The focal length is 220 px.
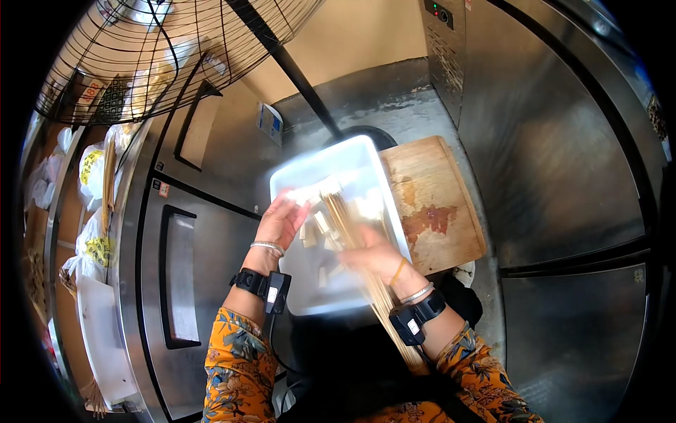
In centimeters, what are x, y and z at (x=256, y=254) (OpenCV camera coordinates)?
(-15.0, 6.4, 33.7)

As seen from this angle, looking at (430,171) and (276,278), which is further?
(430,171)

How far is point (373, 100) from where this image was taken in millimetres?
1045

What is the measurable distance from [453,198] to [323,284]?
1.240ft

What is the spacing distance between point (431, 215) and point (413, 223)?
0.158ft

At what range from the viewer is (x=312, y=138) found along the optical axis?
113.7cm

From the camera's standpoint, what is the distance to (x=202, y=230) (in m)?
0.47

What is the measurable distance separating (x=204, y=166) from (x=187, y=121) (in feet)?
0.46

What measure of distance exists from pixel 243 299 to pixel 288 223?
0.569 feet

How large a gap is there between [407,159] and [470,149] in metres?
0.34

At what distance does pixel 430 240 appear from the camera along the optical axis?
472mm

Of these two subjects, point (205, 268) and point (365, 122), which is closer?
point (205, 268)

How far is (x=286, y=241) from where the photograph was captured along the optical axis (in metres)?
0.39

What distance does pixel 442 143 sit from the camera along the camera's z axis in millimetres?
519

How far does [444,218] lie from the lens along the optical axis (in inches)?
18.72

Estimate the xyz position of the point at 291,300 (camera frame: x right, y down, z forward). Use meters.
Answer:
(-0.120, 0.183, 0.437)

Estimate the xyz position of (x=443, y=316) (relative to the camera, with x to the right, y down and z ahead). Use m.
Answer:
(0.151, 0.155, 0.288)

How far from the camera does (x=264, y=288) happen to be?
316mm

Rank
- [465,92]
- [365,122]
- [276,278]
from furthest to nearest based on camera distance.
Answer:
1. [365,122]
2. [465,92]
3. [276,278]

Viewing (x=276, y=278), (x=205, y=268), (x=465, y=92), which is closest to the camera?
(x=276, y=278)

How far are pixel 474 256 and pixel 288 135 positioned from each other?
3.727 feet

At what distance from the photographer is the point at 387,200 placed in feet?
1.40
